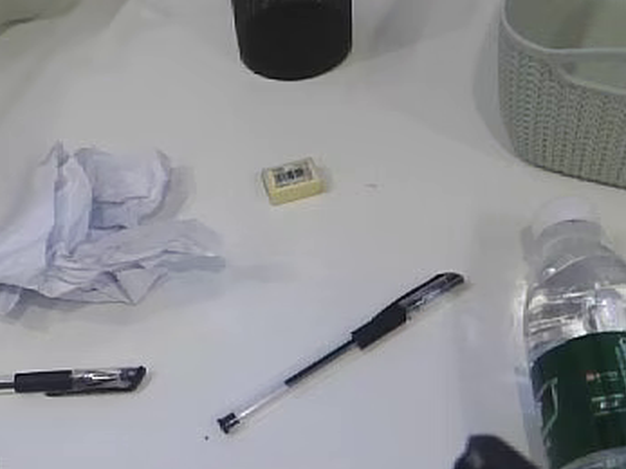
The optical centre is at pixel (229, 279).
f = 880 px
Prompt: Please state where the small eraser is relative to the camera as three numbers (x, y, z) in meters, using axes x forward, y left, z up.
Response: (0.525, -0.036, 0.058)

Prompt: Report the 3D vector pointing from the gripper's fingertips to the bottle. Axes: x forward, y left, z up. Units: meters.
Response: (0.225, -0.152, -0.036)

